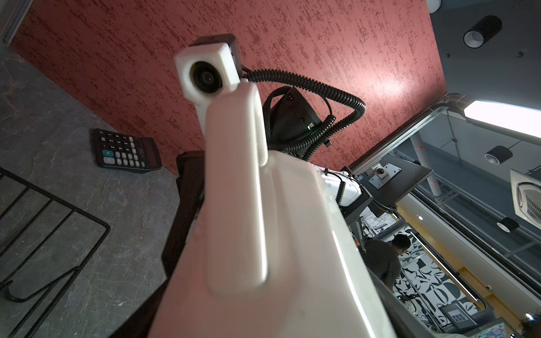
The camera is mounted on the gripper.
depth check: the point at (228,55) vs the point at (278,53), which is farther
point at (278,53)
How far into the scene is the point at (77,254), counting from the camera, in inches?
12.8
What depth does the camera see the point at (65,135) at, in inches?
16.9
Taking 50 inches as the threshold, is the point at (394,20) beyond it from the camera? (yes/no)
No
State how much farther from the camera the point at (363,140) is than the point at (86,311). Measure in inches.
18.7
So how far is the point at (278,53) from the point at (86,311), in inches?
27.0
